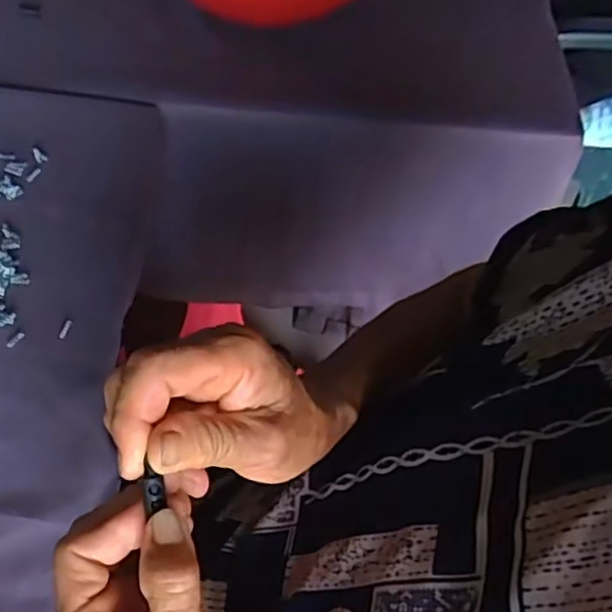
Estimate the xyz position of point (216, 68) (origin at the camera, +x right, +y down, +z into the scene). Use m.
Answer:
(-0.089, -0.206, 0.643)

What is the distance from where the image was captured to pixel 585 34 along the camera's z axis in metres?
0.80

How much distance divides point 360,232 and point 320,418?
0.46 metres

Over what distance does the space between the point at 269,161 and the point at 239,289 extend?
0.19 metres

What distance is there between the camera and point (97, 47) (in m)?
0.64

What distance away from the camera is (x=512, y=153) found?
683 millimetres

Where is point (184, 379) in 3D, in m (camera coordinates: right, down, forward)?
(-0.048, 0.029, 0.254)

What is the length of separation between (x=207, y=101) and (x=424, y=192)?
22.3 cm

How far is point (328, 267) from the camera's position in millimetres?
779

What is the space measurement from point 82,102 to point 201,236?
181 mm

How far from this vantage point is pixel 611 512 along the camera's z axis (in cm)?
22.4

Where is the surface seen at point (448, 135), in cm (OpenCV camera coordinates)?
(11.1, -14.0, 66.6)

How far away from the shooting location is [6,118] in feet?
1.84

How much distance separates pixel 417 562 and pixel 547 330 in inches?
4.36

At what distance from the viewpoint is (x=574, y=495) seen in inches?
9.29

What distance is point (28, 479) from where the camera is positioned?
1.227 ft

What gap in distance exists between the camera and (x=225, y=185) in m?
0.68
